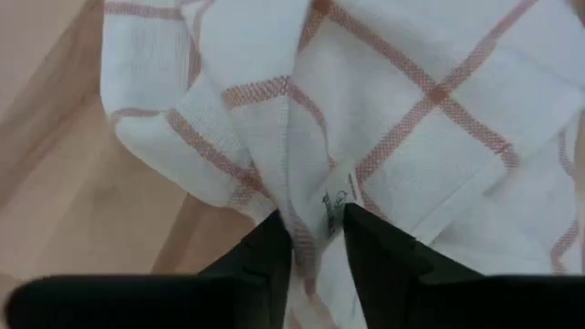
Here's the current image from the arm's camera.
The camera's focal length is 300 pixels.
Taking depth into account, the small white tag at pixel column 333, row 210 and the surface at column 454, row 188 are 5.4 centimetres apart.
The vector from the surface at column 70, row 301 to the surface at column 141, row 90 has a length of 9.9 centimetres.
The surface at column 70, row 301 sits 3.5 centimetres from the camera.
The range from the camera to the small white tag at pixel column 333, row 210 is 11.0 centimetres.
